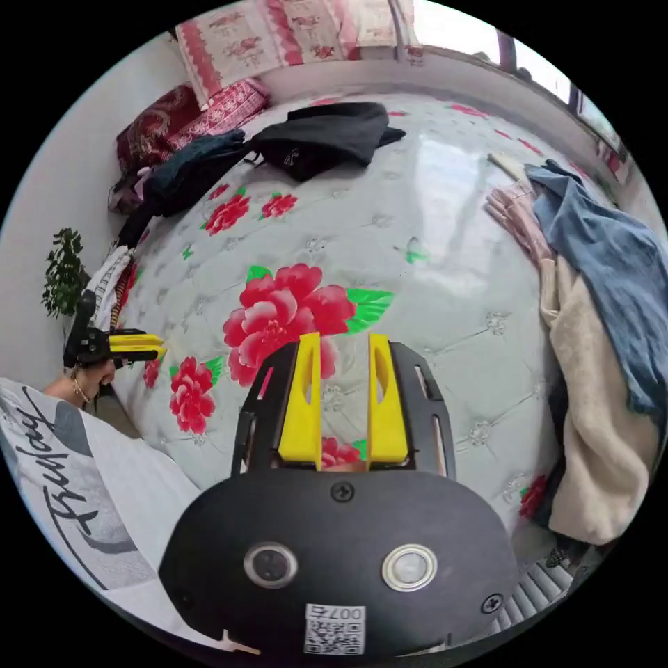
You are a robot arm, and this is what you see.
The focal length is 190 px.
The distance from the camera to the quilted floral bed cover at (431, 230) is 29 cm.
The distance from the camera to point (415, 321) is 26 cm.
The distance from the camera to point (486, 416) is 21 cm.
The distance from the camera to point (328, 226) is 33 cm.
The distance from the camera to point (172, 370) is 33 cm.
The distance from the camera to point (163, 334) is 37 cm.
